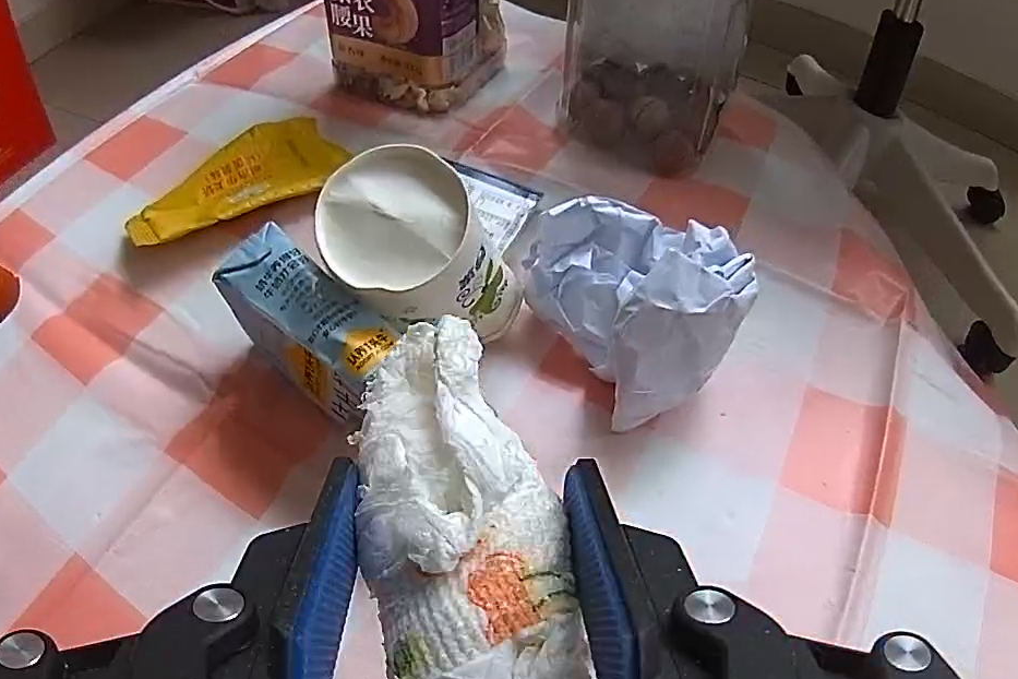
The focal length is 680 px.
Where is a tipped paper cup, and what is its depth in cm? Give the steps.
Pixel: (409, 241)
Edges: (347, 286), (478, 219)
Span in the image = √((478 − 347)² + (286 − 219)²) = 147 px
Actual span ≈ 4.7 cm
Depth = focal length × actual span / span in the image = 680 × 4.7 / 147 = 21.7 cm
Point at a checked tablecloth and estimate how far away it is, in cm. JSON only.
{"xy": [851, 476], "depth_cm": 23.8}
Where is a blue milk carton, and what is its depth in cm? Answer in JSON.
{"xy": [306, 329], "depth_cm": 22.1}
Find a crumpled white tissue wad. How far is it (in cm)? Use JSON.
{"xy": [469, 585], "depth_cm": 9.6}
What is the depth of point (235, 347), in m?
0.285
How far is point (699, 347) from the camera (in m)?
0.230
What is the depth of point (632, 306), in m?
0.221
